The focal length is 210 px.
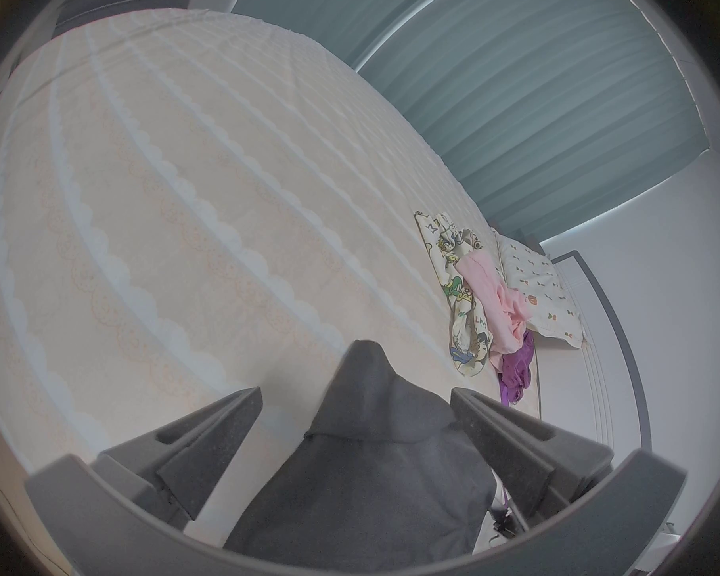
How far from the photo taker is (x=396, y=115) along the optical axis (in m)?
0.772

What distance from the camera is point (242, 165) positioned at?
0.542ft

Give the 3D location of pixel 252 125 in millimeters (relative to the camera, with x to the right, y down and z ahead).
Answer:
(-127, -197, 191)

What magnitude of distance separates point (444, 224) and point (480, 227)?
628 mm

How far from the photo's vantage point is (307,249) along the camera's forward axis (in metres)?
0.181

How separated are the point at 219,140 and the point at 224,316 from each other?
0.183m

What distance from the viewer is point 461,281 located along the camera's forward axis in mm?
323

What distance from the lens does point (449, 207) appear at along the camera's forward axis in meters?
0.590

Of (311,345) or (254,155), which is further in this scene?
(254,155)

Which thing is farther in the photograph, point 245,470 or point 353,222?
point 353,222

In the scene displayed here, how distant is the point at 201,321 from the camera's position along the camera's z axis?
4.23 inches

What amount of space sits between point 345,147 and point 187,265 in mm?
312

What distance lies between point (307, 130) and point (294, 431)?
364mm

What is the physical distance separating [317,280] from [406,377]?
0.136 m

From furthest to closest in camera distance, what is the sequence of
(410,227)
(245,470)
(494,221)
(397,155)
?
(494,221)
(397,155)
(410,227)
(245,470)

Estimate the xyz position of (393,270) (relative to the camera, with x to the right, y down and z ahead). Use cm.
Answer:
(4.3, -2.2, 25.7)

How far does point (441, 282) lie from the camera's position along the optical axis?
1.094 feet

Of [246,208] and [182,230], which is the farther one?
[246,208]

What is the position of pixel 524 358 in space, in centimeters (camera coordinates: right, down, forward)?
(34.4, 14.5, 34.7)

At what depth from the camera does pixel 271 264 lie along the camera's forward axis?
0.154 meters

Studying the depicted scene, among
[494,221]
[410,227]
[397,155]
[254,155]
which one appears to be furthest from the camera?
[494,221]

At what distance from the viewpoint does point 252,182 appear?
0.548ft

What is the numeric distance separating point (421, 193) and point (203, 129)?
0.444 m
